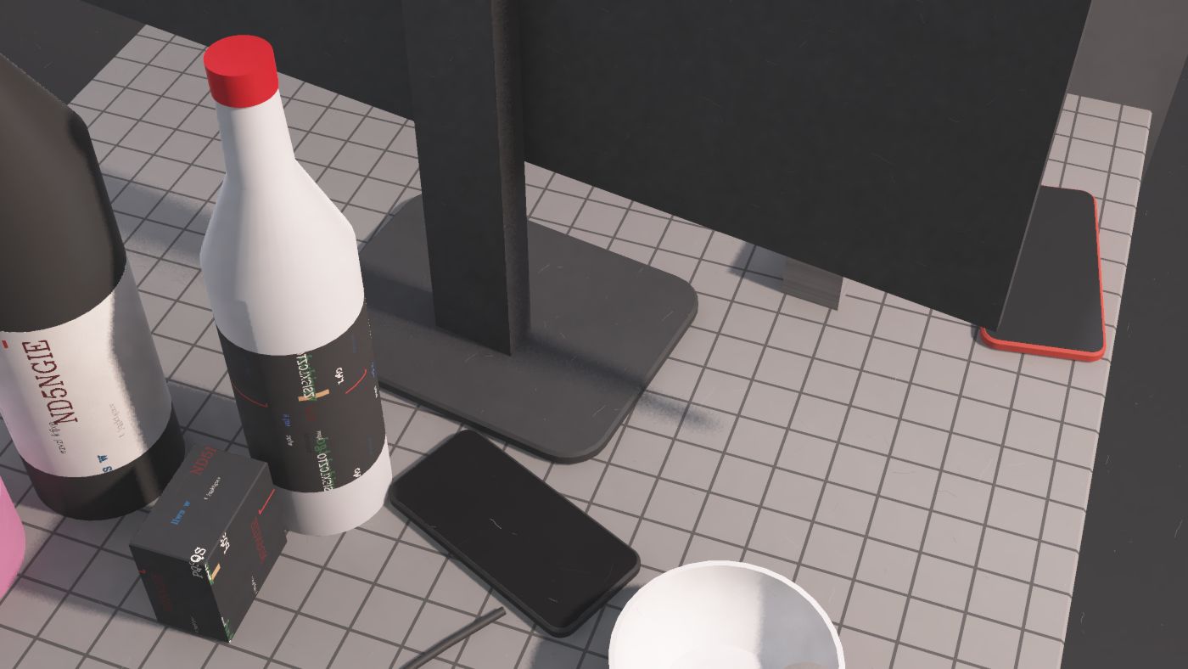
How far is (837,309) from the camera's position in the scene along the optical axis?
3.153ft

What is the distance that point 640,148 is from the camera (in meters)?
0.786

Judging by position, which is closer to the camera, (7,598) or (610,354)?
(7,598)

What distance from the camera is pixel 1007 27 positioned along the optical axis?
632mm

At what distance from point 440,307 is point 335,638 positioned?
225 millimetres

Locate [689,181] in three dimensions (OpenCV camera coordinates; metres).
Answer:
(0.050, -0.081, 0.784)

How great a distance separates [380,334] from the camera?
932 mm

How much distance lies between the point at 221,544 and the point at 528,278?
25.2 centimetres

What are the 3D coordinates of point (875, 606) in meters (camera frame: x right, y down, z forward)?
(0.153, 0.148, 0.807)

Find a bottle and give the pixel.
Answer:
(290, 308)

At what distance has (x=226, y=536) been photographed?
29.70 inches

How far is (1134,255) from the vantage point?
2237 mm

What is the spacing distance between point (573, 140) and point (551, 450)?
0.184 meters

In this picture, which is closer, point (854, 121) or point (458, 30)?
point (854, 121)

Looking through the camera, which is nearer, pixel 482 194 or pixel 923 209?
pixel 923 209

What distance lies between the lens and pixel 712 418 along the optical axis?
2.950 feet

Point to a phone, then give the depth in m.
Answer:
(515,532), 0.830 m

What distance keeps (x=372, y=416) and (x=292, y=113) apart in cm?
38.0

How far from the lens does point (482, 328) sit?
915 mm
